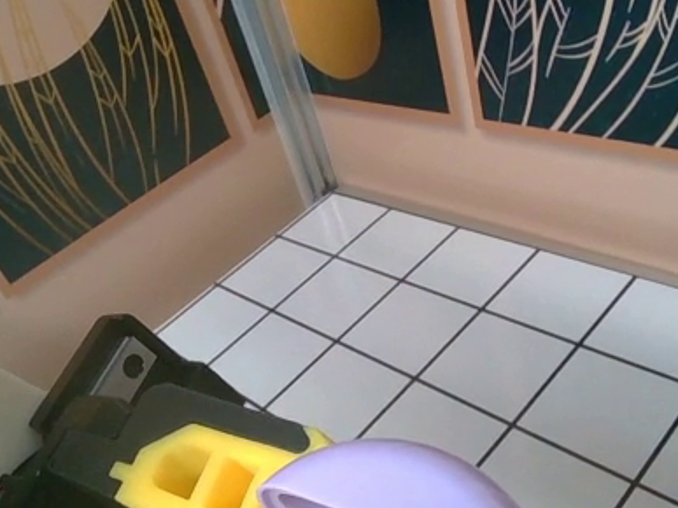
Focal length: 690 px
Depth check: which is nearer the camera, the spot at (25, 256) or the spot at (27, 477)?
Should be the spot at (27, 477).
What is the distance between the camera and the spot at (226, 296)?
Looks like 78.1cm.
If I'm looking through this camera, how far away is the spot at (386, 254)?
Its depth is about 76.2cm.
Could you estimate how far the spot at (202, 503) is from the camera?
The camera is 12.2cm from the spot at (202, 503).
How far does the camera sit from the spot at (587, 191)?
Roughly 66.4cm.
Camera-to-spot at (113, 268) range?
It's 78.5cm away.
